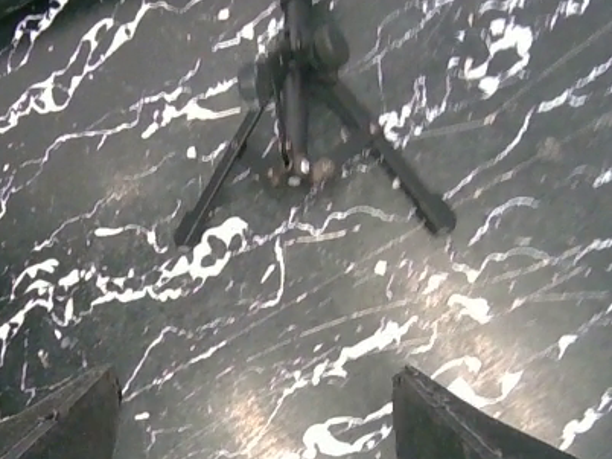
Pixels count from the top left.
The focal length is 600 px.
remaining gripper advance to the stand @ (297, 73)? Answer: 22.0 cm
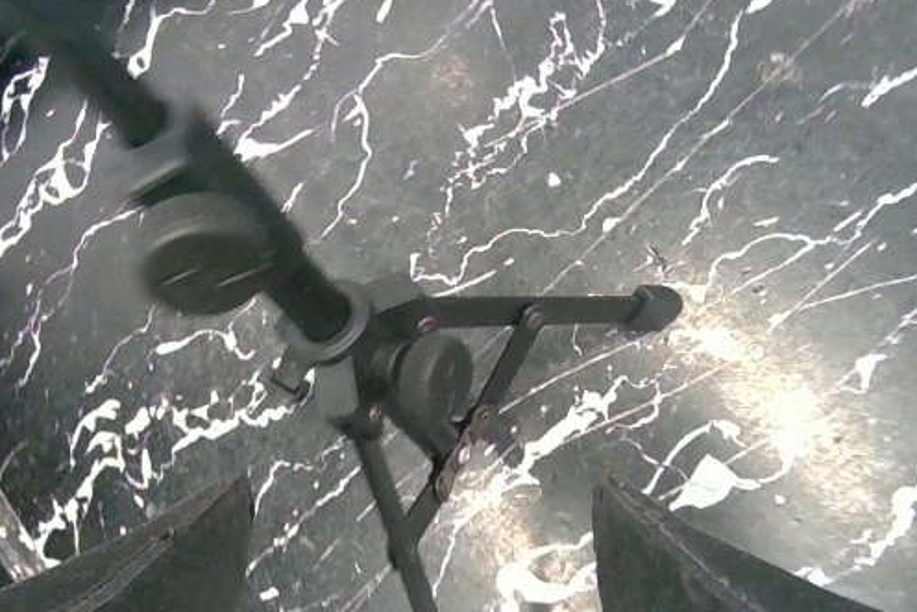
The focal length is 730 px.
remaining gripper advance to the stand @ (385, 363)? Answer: 3.8 cm
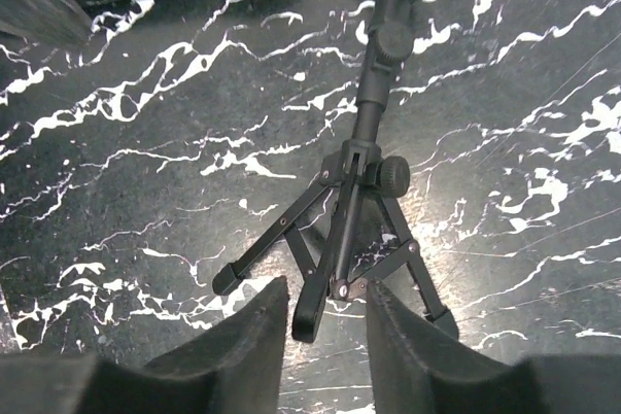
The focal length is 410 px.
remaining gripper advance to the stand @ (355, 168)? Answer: 8.7 cm
